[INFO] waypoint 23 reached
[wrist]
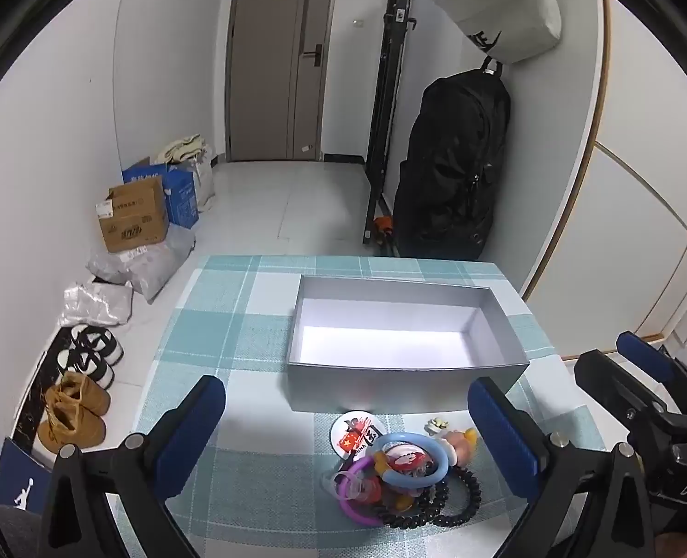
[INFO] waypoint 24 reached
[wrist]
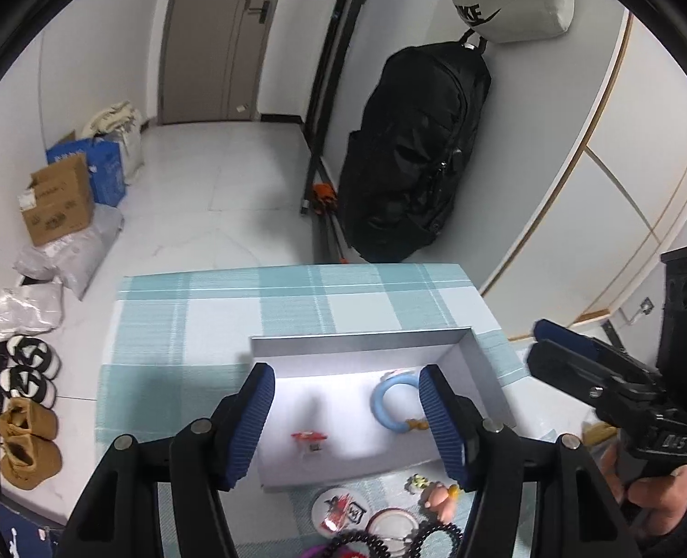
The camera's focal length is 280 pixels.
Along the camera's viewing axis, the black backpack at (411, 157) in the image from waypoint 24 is 16 inches out.
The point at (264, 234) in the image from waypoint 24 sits 40 inches from the camera.
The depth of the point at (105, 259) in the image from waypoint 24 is 29 inches.
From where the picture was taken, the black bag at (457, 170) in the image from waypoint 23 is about 18 inches away.
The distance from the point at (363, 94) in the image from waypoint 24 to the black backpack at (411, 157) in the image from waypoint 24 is 26 inches.
